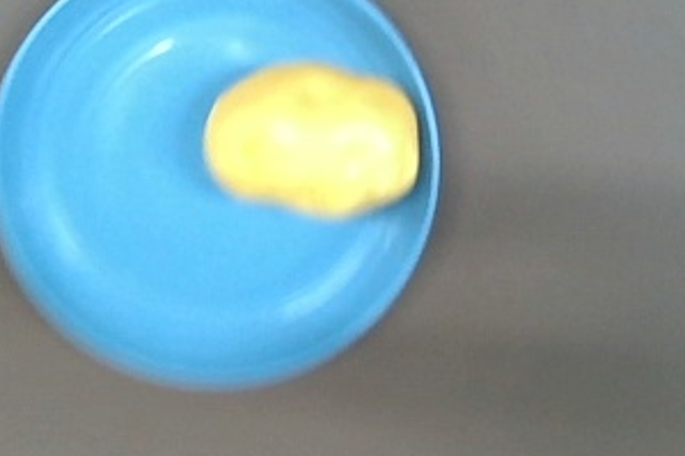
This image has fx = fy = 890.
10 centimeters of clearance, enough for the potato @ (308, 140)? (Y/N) Y
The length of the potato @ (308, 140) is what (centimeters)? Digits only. 8.9
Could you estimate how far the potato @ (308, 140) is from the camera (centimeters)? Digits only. 35.9
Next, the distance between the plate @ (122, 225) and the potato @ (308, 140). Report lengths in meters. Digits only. 0.103
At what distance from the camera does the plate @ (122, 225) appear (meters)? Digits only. 0.408
